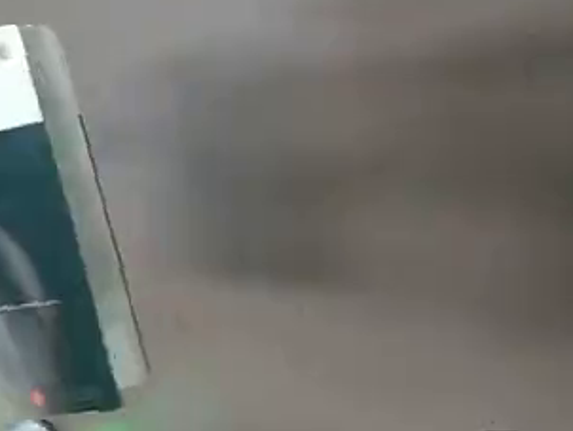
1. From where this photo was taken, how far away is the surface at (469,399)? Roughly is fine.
about 65 cm
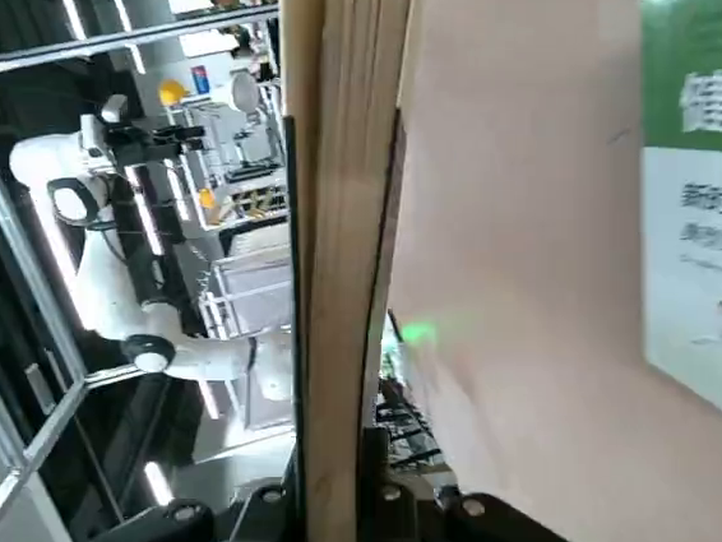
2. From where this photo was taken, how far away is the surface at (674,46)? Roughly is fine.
about 22 cm
